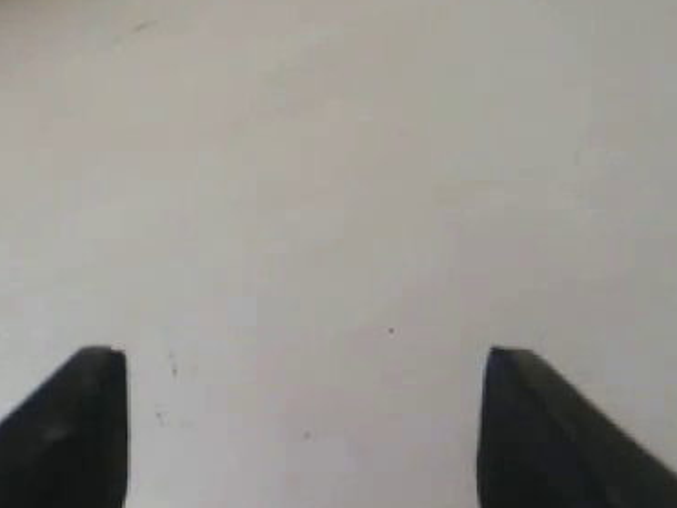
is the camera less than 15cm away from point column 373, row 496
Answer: No.
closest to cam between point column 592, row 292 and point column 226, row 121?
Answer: point column 592, row 292
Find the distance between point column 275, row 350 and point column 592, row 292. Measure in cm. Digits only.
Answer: 9.4
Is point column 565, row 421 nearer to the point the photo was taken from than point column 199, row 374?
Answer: Yes.
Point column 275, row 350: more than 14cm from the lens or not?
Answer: Yes.
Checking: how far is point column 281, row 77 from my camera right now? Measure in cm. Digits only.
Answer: 31.3
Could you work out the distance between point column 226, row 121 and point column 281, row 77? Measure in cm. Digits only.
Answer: 2.5
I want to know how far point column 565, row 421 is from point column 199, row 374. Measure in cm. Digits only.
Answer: 19.6
